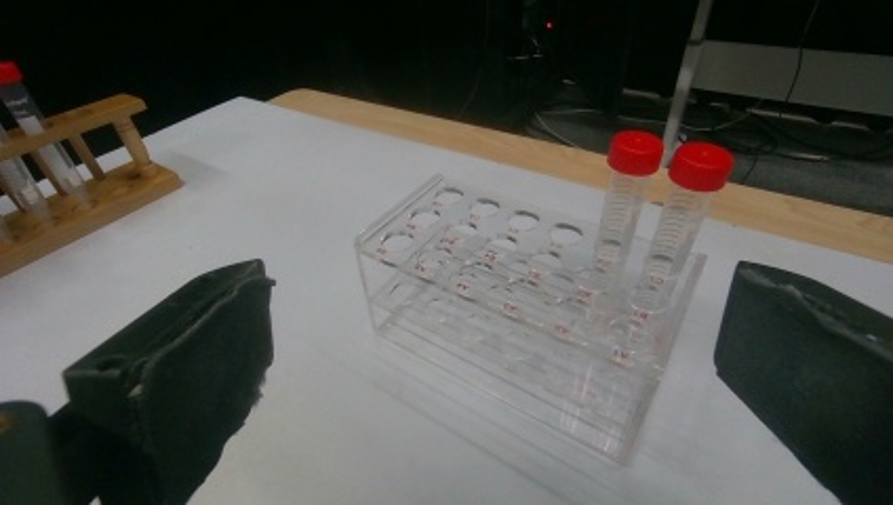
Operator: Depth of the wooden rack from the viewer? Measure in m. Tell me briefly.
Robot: It's roughly 0.415 metres from the lens.
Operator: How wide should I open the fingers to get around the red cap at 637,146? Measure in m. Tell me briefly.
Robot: It's about 0.020 metres across.
